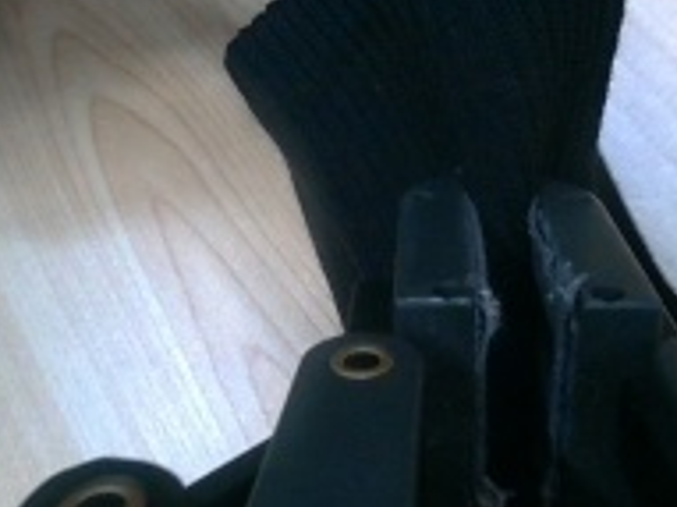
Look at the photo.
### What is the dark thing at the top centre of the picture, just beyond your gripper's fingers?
A piece of black ribbed fabric, like a sock

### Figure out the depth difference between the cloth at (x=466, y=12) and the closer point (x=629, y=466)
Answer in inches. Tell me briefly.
Approximately 1.1in.

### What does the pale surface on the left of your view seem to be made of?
It seems to be made of wood or a wood-look laminate, with a visible grain.

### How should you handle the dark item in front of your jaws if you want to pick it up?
Pinch a fold of it gently between your jaws and lift slowly so it doesn't snag.

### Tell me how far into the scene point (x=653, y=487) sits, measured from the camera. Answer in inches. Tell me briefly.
Estimated at 2.6in.

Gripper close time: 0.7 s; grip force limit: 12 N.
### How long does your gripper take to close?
0.7 s

